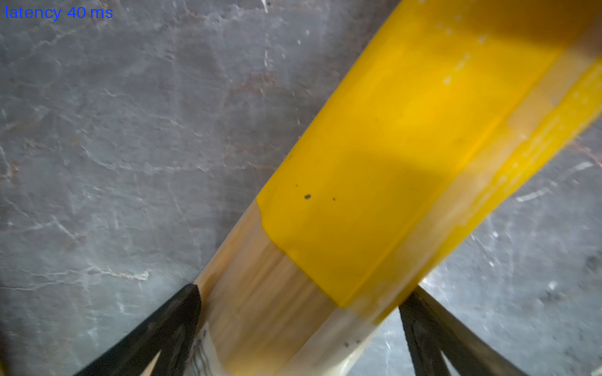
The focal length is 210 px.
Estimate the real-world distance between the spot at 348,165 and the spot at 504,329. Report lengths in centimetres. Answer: 12.8 centimetres
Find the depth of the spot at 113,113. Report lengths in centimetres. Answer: 9.7 centimetres
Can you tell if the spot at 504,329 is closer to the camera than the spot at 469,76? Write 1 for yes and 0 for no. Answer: 0
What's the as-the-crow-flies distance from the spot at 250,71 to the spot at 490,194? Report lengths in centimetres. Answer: 9.8 centimetres
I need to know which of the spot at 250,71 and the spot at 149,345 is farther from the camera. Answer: The spot at 250,71
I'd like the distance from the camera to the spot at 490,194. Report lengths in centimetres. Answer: 6.7 centimetres
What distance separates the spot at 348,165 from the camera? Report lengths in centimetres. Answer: 6.9 centimetres
